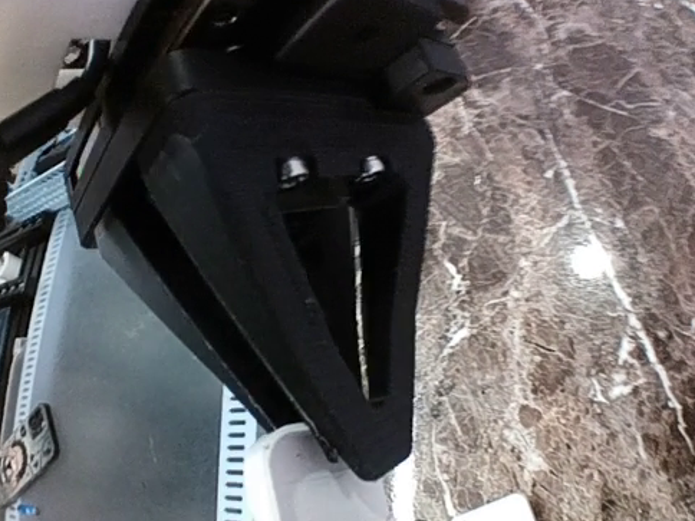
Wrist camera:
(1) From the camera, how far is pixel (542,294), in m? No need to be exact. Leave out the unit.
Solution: 0.34
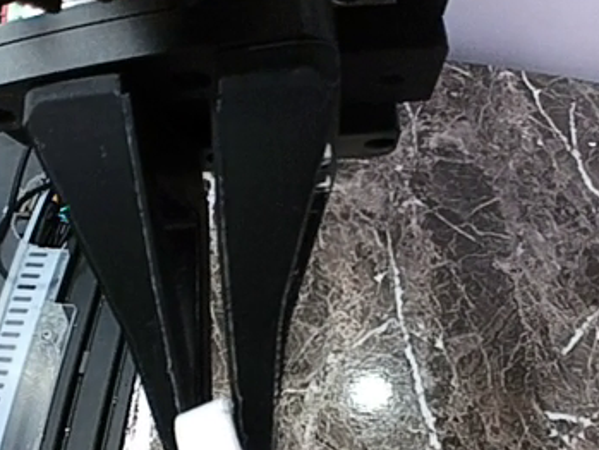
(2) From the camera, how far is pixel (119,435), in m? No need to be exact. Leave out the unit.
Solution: 0.37
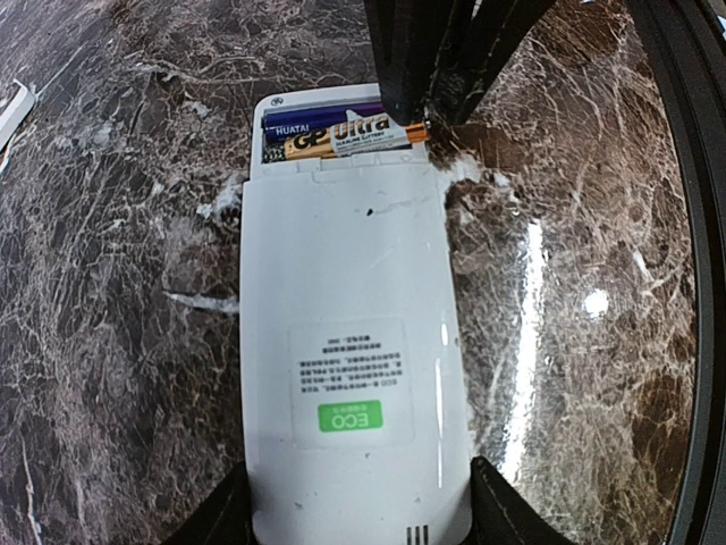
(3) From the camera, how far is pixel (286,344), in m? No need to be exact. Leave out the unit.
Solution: 0.09
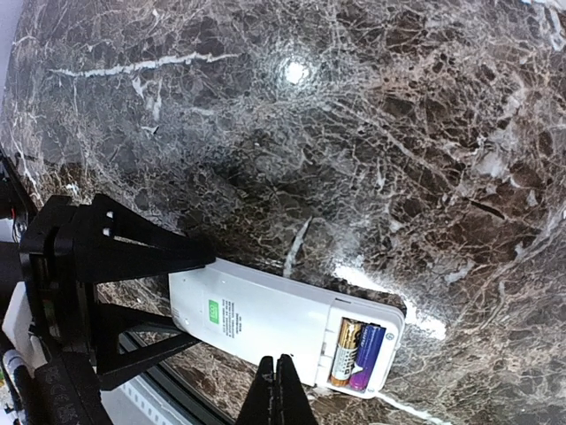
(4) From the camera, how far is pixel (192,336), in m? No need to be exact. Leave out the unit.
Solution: 0.18
